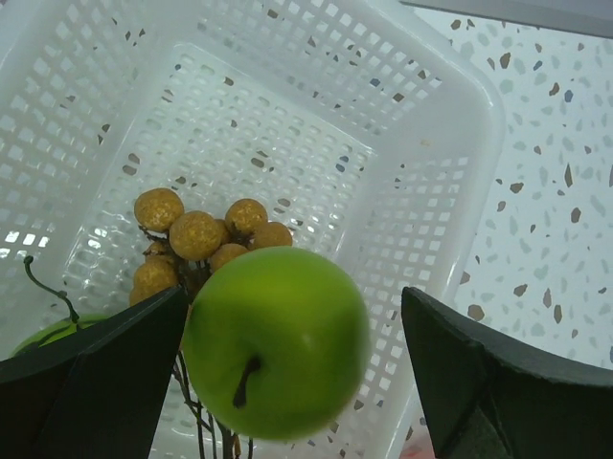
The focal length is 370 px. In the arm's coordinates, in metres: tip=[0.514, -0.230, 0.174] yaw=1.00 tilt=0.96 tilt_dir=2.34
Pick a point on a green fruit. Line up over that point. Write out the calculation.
Green fruit: pixel (64, 325)
Spot straight below the gripper: (292, 294)
Gap right in the picture ≈ -0.101 m
Gap up in the picture ≈ -0.023 m
Picture right, in the arm's axes = (cos(yaw), sin(yaw)) = (cos(1.00), sin(1.00)) = (0.540, 0.841)
Picture up, in the arm's axes = (-sin(yaw), cos(yaw)) = (-0.841, 0.540)
Move = gap right · picture right + gap up · picture up = -0.101 · (0.540, 0.841) + (-0.023) · (-0.841, 0.540) = (-0.035, -0.097) m
Target = tip + move = (0.514, -0.230) + (-0.035, -0.097) = (0.479, -0.327) m
Distance to move = √((-0.035)² + (-0.097)²) = 0.103 m
Lined up before the move (within 0.02 m)? 0.103 ≥ 0.02, so no
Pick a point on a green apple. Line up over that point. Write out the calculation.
Green apple: pixel (278, 343)
Spot straight below the gripper: (292, 294)
Gap right in the picture ≈ -0.011 m
Gap up in the picture ≈ -0.014 m
Picture right, in the arm's axes = (cos(yaw), sin(yaw)) = (cos(1.00), sin(1.00)) = (0.540, 0.841)
Picture up, in the arm's axes = (-sin(yaw), cos(yaw)) = (-0.841, 0.540)
Move = gap right · picture right + gap up · picture up = -0.011 · (0.540, 0.841) + (-0.014) · (-0.841, 0.540) = (0.006, -0.017) m
Target = tip + move = (0.514, -0.230) + (0.006, -0.017) = (0.520, -0.247) m
Distance to move = √(0.006² + (-0.017)²) = 0.018 m
Lined up before the move (within 0.02 m)? 0.018 < 0.02, so yes
